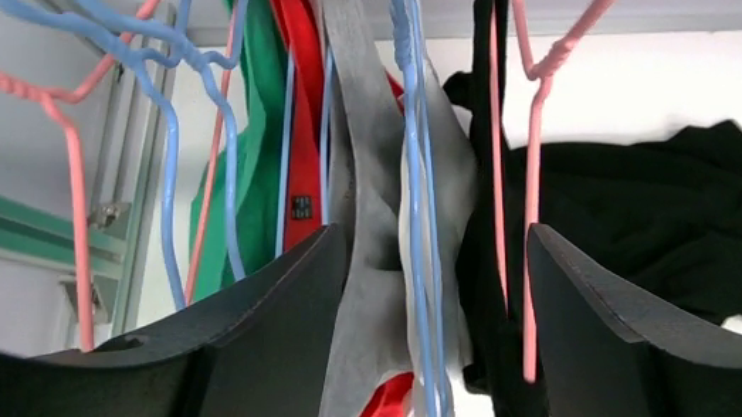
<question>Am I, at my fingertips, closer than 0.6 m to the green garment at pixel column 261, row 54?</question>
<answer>yes</answer>
